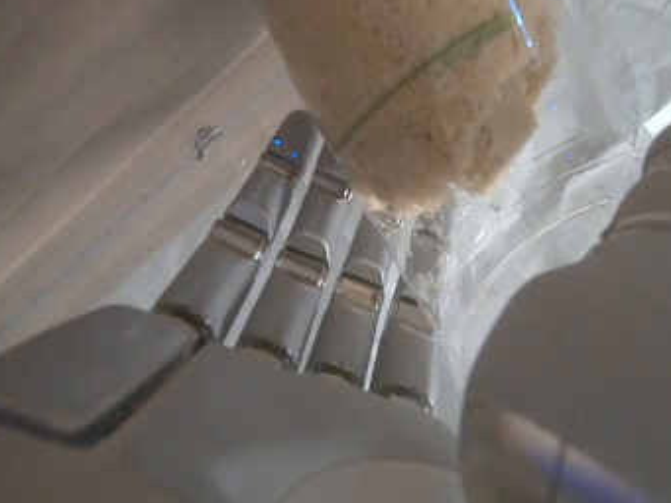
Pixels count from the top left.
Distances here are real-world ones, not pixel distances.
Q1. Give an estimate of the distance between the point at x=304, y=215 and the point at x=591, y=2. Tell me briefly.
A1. approx 52.0 centimeters

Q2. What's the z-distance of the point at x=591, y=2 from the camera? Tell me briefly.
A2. It's roughly 48.0 centimeters from the lens.

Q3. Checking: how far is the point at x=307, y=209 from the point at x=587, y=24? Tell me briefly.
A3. Somewhere around 51.1 centimeters.

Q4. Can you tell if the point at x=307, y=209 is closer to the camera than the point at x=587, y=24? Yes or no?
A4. Yes

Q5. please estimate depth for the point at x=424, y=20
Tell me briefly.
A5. Roughly 9.3 centimeters from the viewpoint.

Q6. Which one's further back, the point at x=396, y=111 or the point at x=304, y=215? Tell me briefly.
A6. My answer is the point at x=304, y=215.

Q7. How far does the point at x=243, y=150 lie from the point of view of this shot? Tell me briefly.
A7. It's about 38.0 centimeters away.

